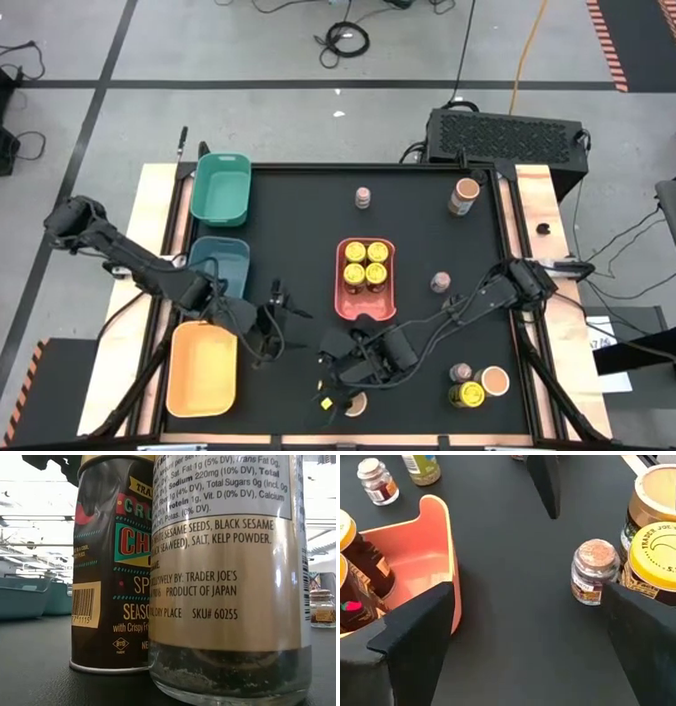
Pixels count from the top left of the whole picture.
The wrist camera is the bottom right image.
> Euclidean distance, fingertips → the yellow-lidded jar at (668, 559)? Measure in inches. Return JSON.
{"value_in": 4.7}
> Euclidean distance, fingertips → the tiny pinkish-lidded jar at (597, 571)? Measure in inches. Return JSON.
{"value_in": 6.0}
